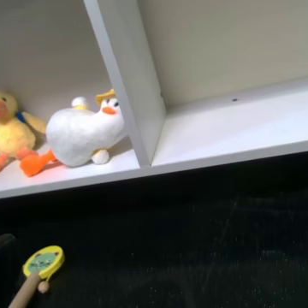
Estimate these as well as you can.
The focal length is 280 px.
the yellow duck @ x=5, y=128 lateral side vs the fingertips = left
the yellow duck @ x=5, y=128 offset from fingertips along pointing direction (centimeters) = 33.9
